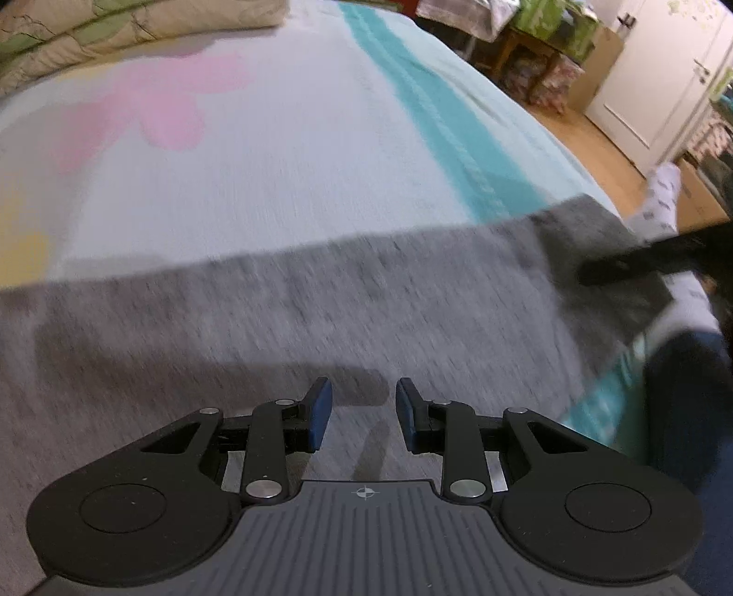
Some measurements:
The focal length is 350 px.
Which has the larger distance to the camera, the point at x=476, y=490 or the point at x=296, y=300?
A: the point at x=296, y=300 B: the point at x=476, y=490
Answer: A: the point at x=296, y=300
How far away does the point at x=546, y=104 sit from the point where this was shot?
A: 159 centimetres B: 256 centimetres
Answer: A: 159 centimetres
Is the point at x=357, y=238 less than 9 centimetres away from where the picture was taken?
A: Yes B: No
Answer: B: No
